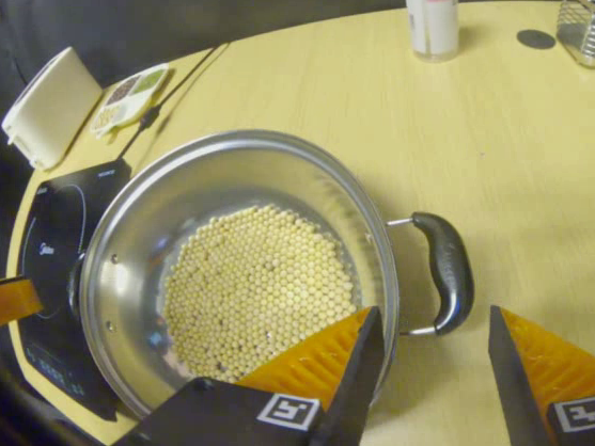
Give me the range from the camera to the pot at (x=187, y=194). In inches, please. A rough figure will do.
13 in

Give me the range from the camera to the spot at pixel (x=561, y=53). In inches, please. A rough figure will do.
11 in

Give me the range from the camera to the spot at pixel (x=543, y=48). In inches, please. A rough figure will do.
12 in

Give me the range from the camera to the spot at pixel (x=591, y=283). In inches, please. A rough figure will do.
7 in

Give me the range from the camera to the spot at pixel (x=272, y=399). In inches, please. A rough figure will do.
3 in

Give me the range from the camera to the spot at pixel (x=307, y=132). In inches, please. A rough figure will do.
14 in

